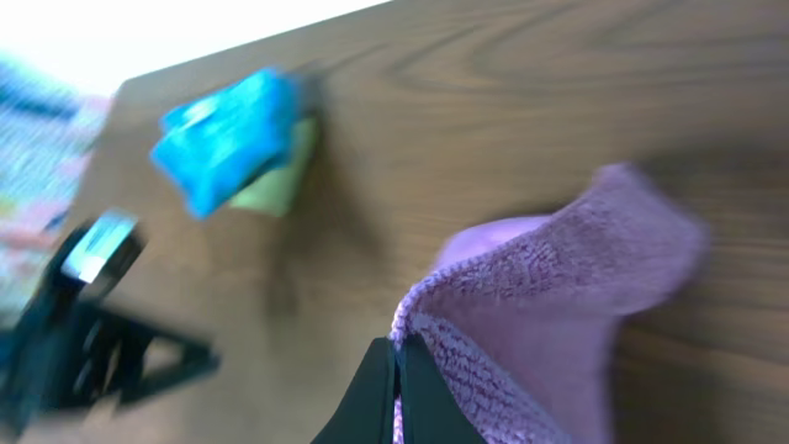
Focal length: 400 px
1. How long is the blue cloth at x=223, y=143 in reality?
~17.5 centimetres
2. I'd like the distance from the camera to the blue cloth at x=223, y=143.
~43.1 centimetres
